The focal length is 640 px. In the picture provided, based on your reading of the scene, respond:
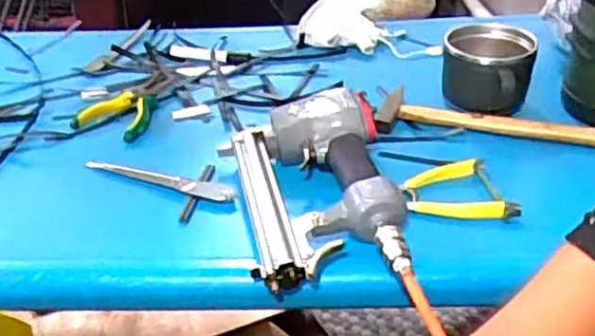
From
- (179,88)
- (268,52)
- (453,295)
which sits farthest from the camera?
(268,52)

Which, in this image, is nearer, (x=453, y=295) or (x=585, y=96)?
(x=453, y=295)

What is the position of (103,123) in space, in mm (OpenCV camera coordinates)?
(-240, -55, 781)

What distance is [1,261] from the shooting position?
565 millimetres

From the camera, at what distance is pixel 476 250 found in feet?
1.87

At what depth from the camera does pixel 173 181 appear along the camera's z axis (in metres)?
0.66

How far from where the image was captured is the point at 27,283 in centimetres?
54.7

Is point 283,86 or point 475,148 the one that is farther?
point 283,86

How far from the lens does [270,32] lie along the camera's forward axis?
1.05 metres

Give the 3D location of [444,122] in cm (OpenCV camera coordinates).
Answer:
(17.5, -5.4, 76.0)

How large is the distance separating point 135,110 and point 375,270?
1.309ft

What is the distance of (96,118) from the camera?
31.18 inches

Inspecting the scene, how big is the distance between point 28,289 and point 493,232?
418 millimetres

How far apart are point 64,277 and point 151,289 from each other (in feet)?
0.25

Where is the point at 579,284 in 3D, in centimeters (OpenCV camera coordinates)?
(13.5, 5.6, 30.9)

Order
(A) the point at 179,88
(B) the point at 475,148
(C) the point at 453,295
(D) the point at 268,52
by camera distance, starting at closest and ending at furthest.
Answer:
(C) the point at 453,295, (B) the point at 475,148, (A) the point at 179,88, (D) the point at 268,52

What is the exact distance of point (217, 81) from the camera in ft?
2.91

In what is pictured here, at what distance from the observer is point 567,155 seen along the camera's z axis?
2.268 ft

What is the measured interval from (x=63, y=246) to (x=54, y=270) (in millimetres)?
36

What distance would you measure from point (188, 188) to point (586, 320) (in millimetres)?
438

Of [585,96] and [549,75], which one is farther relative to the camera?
[549,75]

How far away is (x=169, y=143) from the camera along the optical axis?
0.76 m

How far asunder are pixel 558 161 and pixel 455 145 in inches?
4.34
